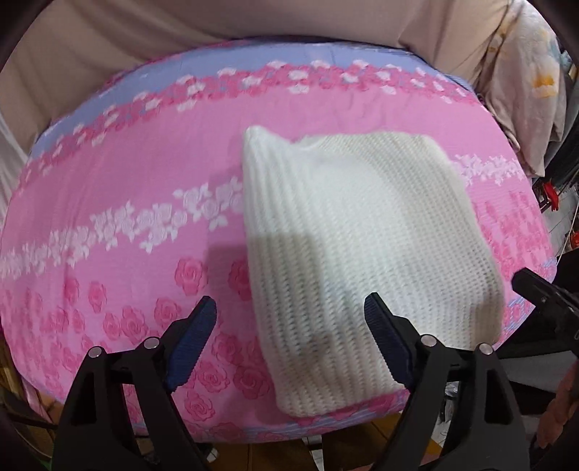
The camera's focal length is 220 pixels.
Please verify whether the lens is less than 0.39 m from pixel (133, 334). yes
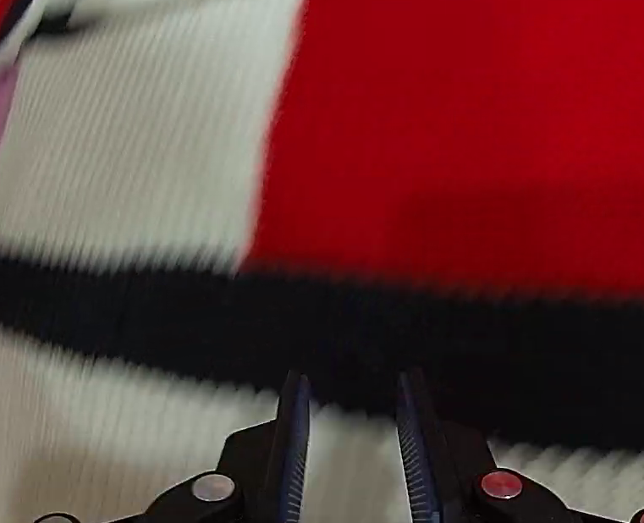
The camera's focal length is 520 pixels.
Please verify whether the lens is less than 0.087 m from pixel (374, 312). no
